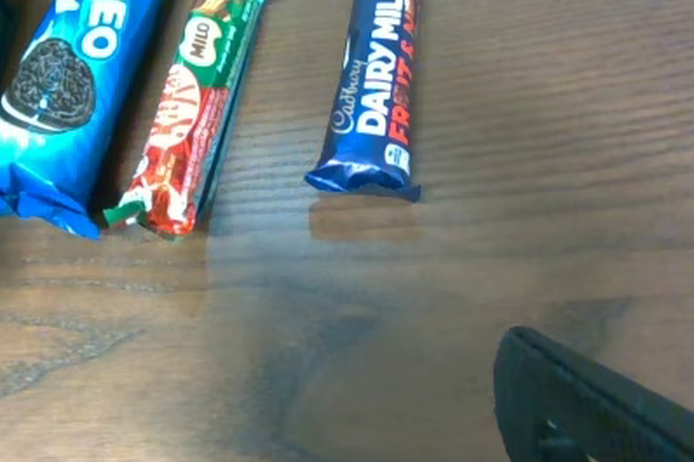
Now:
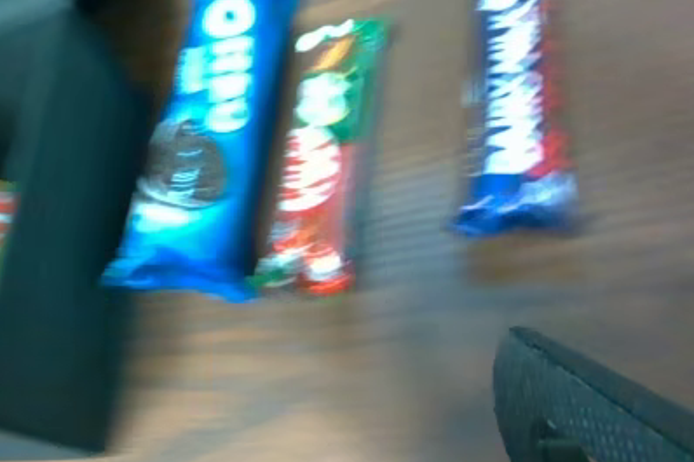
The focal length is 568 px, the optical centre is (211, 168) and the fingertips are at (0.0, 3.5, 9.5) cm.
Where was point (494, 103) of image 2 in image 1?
[372, 65]
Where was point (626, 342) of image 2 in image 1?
[446, 300]
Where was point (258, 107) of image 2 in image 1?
[131, 39]
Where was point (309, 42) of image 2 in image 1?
out of view
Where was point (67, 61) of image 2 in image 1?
out of view
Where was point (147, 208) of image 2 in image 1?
[4, 126]
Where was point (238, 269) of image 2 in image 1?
[90, 201]
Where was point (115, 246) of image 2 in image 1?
out of view
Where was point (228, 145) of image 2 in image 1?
[94, 71]
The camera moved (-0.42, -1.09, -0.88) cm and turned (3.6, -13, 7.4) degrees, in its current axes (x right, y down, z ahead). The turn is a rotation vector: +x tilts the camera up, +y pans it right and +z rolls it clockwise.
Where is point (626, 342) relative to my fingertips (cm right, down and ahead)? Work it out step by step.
Same point in image 1: (446, 300)
Lens distortion: small
With the camera's turn undone = (446, 300) rotated by (-3.6, 13, -7.4) degrees = (642, 314)
Parallax in y = 314 - 342 = -28 px
Pixels from centre = 314 - 168 = 146 px
Depth = (focal length * move down - pixels from centre * move ahead) / parallax = (568 * (-1.09) - 146 * (-0.88)) / (-28) = (-619.12 - (-128.48)) / (-28) = -490.64 / (-28) = 17.5 cm
Right of the camera ≈ 13.0 cm
Down from the camera ≈ 5.4 cm
Offset = (right, down, depth) - fingertips = (13.0, 5.4, 17.5) - (0.0, 3.5, 9.5) = (13.0, 1.9, 8.0) cm
Between the fingers? no
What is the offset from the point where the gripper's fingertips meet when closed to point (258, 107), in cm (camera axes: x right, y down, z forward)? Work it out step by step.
Same point in image 1: (131, 39)
Lens distortion: small
With the camera's turn undone = (131, 39) rotated by (-3.6, 13, -7.4) degrees = (247, 80)
Parallax in y = 80 - 107 = -27 px
Pixels from centre = 80 - 168 = -88 px
Depth = (focal length * move down - pixels from centre * move ahead) / parallax = (568 * (-1.09) - (-88) * (-0.88)) / (-27) = (-619.12 - 77.44) / (-27) = -696.56 / (-27) = 25.8 cm
Right of the camera = (x - centre x) * depth / focal length = (258 - 211) * 25.8 / 568 = 2.1 cm
Down from the camera = (y - centre y) * depth / focal length = (107 - 168) * 25.8 / 568 = -2.8 cm
Offset = (right, down, depth) - fingertips = (2.1, -2.8, 25.8) - (0.0, 3.5, 9.5) = (2.1, -6.3, 16.3) cm
Between the fingers? no
